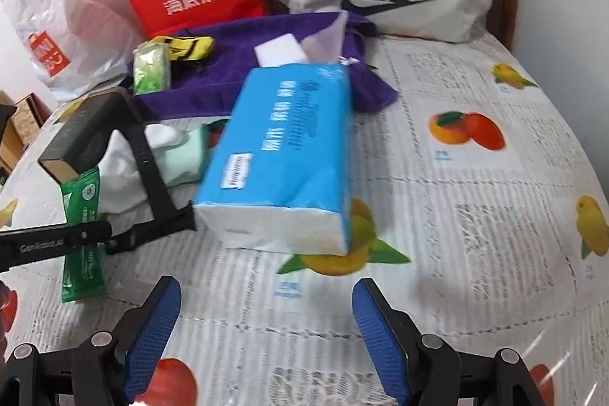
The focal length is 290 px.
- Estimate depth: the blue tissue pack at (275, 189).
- 16.2 cm
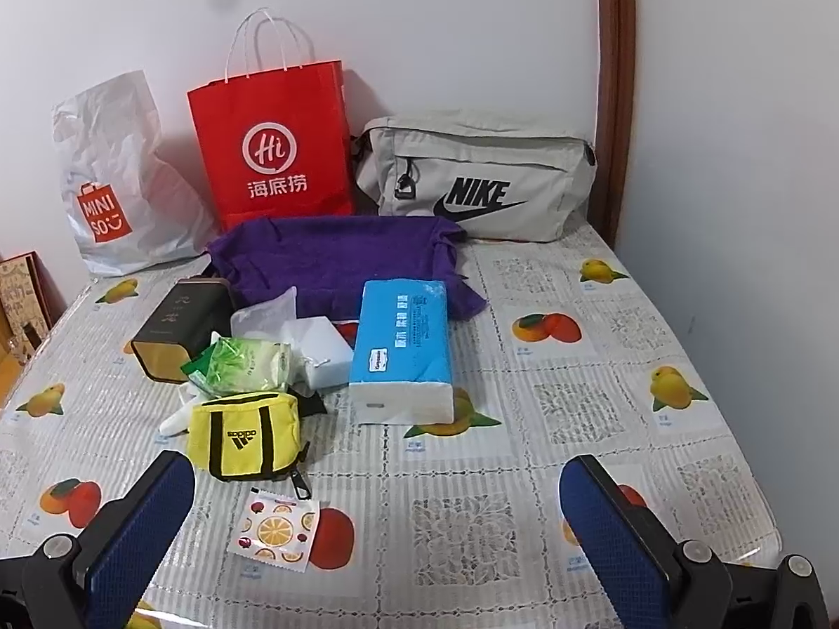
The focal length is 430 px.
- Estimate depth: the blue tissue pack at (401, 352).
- 37.6 cm
